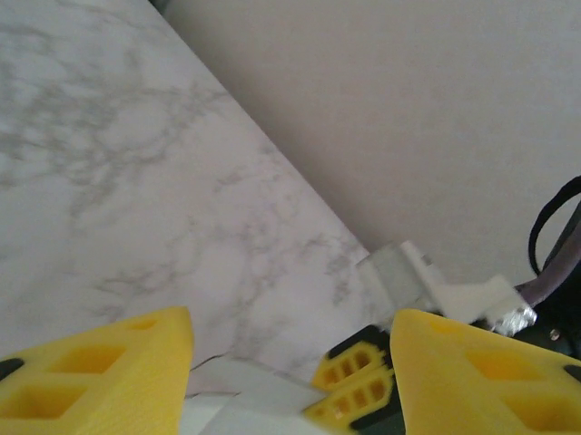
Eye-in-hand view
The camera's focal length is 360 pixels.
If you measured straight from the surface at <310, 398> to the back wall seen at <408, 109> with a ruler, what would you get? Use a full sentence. distance from the surface at <310, 398> to the back wall seen at <408, 109> is roughly 52.7 cm
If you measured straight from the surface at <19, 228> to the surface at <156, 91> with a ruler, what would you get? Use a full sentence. distance from the surface at <19, 228> to the surface at <156, 91> is roughly 28.5 cm
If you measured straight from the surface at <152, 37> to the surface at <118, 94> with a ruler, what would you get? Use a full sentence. distance from the surface at <152, 37> to the surface at <118, 94> is roughly 16.1 cm
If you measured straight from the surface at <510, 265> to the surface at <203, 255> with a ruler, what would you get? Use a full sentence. distance from the surface at <510, 265> to the surface at <203, 255> is roughly 59.6 cm
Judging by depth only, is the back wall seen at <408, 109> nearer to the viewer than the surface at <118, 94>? No.
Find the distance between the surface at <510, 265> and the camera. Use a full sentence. Looking through the camera, the surface at <510, 265> is about 69.1 cm away.
